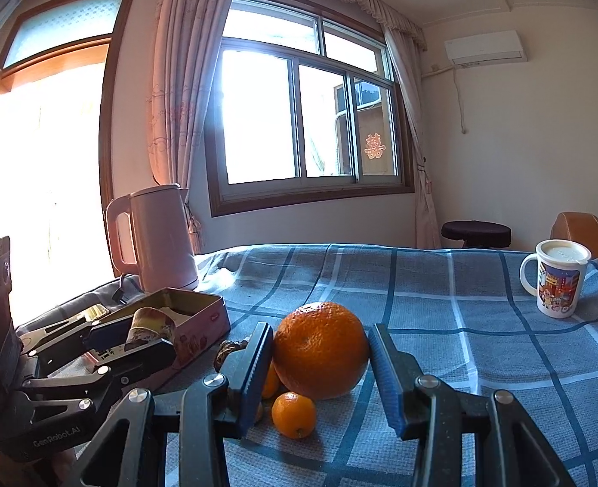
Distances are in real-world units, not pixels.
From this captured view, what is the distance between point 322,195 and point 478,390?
1565mm

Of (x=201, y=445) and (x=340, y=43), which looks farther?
(x=340, y=43)

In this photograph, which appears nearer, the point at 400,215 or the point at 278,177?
the point at 278,177

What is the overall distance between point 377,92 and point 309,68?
0.769 meters

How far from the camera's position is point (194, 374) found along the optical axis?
25.4 centimetres

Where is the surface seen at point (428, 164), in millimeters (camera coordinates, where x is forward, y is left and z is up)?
(2295, -1251, 793)

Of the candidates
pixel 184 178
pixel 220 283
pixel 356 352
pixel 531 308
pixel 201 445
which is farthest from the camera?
pixel 184 178

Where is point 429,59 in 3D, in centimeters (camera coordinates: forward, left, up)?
(197.3, -127.5, 192.4)

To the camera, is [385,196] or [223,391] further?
[385,196]

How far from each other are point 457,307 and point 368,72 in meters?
2.188

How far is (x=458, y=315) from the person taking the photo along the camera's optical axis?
0.307 m

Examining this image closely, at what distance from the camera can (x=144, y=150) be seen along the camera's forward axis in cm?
102.0

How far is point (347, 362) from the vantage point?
0.325ft

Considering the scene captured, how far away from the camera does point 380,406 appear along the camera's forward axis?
0.189 metres

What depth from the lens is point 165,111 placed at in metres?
0.966

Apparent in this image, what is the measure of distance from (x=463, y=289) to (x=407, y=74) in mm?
2261

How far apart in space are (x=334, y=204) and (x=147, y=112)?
49.63 inches

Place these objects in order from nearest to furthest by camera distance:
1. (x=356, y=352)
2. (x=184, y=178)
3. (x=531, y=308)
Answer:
1. (x=356, y=352)
2. (x=531, y=308)
3. (x=184, y=178)

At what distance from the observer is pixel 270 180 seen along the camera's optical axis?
4.902 ft

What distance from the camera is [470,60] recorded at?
1.595 meters

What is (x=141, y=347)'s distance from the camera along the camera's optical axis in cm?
12.5

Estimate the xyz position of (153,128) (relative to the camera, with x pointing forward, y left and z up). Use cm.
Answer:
(97.5, 65.5, 51.9)

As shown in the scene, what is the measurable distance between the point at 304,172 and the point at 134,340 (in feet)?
5.212
